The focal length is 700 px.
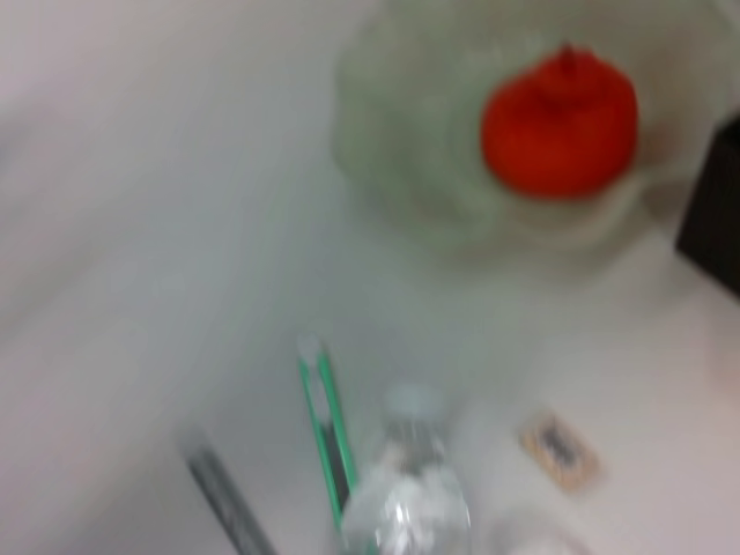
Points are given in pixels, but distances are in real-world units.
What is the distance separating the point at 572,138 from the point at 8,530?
381mm

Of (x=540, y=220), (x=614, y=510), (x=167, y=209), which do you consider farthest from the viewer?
(x=167, y=209)

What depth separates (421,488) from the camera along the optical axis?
31.6 cm

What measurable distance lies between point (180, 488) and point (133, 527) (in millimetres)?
32

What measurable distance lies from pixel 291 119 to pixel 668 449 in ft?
1.03

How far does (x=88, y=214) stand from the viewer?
49.0 cm

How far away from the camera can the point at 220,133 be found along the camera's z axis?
49.7cm

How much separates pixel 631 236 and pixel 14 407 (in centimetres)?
37.8

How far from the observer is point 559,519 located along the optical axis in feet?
1.08

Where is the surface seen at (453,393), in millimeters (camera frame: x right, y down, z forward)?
(40, 61, 369)

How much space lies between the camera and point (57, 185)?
20.04 inches

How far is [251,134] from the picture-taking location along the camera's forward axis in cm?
48.9

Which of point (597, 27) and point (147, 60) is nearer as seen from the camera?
point (597, 27)

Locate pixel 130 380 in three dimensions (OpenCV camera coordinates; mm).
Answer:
(-148, 61, 421)

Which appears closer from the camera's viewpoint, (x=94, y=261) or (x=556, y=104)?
(x=556, y=104)

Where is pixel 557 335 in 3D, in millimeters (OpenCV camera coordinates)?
(95, 30, 371)

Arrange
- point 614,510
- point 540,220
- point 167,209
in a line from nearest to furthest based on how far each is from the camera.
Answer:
point 614,510, point 540,220, point 167,209

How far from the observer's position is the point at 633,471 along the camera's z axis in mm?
333

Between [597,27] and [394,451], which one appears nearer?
[394,451]

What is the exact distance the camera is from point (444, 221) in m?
0.42

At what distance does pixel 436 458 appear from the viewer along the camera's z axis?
1.122 ft

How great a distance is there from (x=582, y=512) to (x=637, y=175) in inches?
7.19

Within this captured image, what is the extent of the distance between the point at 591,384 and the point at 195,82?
14.10 inches
